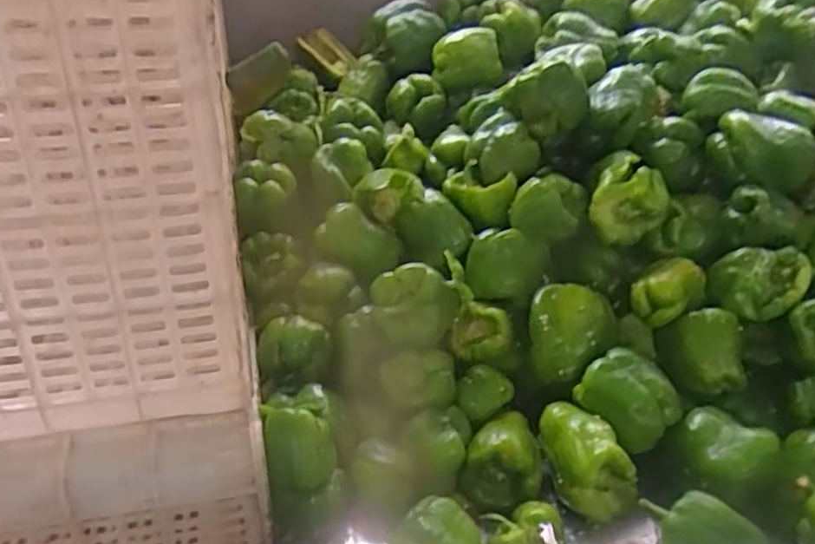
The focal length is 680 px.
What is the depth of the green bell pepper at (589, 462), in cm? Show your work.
Endpoints: (548, 405), (620, 517)
Real size ≈ 13.5 cm
Size in pixels = √((620 − 548)² + (517 − 405)²) = 133 px
Depth = focal length × real size / size in pixels = 680 × 13.5 / 133 = 69.0 cm
